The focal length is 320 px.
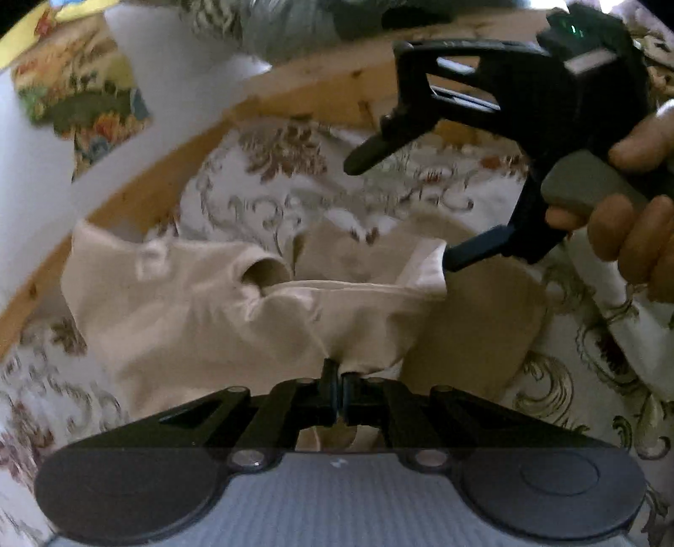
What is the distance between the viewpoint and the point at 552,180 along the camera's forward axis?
12.2 cm

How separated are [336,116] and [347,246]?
0.320 metres

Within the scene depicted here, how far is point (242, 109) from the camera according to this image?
614 millimetres

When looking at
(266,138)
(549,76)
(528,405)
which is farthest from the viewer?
(266,138)

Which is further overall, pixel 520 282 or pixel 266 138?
pixel 266 138

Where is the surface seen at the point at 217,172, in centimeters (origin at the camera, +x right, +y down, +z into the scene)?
(-22.7, -22.2, 52.0)

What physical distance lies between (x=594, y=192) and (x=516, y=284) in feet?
0.404

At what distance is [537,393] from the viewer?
0.580 ft

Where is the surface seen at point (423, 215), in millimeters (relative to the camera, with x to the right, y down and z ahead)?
(87, -80, 311)

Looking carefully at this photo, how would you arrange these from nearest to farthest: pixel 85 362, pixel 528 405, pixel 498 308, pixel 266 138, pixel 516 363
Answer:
pixel 528 405
pixel 516 363
pixel 498 308
pixel 85 362
pixel 266 138

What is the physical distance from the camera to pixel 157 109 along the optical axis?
540mm

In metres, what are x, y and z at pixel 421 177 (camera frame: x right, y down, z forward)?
(0.107, -0.151, 0.385)

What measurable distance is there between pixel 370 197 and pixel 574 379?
34.2 cm

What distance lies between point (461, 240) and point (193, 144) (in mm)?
600

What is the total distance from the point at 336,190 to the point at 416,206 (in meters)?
0.165

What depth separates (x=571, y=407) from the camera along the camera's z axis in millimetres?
158

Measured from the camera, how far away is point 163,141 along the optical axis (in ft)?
1.895

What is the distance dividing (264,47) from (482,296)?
533 mm

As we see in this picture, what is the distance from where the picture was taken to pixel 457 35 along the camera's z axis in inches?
11.69

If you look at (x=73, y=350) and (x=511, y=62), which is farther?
(x=73, y=350)

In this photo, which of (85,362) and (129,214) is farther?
(129,214)

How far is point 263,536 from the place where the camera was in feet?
0.124

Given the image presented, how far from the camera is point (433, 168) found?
0.373 meters
